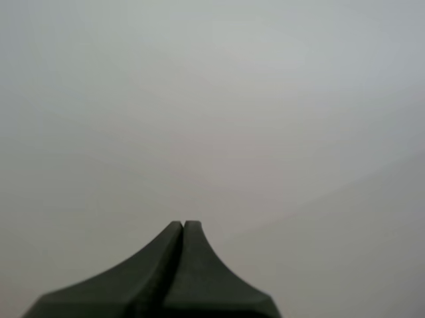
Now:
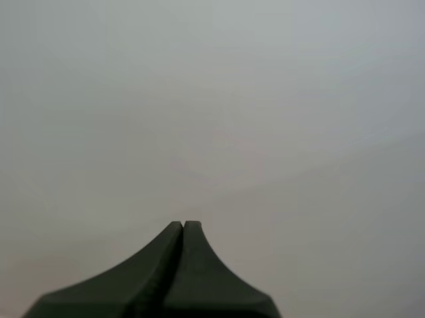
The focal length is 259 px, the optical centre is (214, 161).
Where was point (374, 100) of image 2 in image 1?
[320, 154]
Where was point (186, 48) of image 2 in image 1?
[150, 123]
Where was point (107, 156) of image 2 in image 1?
[81, 227]
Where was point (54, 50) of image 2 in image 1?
[27, 134]
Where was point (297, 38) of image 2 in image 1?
[246, 108]
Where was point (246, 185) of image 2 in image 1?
[218, 242]
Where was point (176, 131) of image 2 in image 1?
[146, 198]
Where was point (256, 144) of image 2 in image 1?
[222, 203]
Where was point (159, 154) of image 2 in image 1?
[132, 221]
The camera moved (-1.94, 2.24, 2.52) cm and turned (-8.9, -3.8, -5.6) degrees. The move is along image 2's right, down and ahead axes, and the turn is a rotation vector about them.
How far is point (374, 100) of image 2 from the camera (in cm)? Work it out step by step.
In image 1: (320, 154)
Lens distortion: small
Corrected for the turn = (320, 154) rotated by (8.9, 3.8, 5.6) degrees = (344, 124)
Shift in x = 344 - 374 = -30 px
Pixels from centre = 344 - 214 = 130 px
Depth = (focal length * move right - pixels from centre * move ahead) / shift = (259 * (-1.94) - 130 * 2.52) / (-30) = (-502.46 - 327.6) / (-30) = -830.06 / (-30) = 27.7 cm
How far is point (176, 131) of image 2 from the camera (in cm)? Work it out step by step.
In image 1: (146, 198)
Lens distortion: small
Corrected for the turn = (146, 198) rotated by (8.9, 3.8, 5.6) degrees = (163, 152)
Shift in y = 152 - 131 = 21 px
Pixels from centre = 152 - 161 = -9 px
Depth = (focal length * move down - pixels from centre * move ahead) / shift = (259 * 2.24 - (-9) * 2.52) / 21 = (580.16 - (-22.68)) / 21 = 602.84 / 21 = 28.7 cm
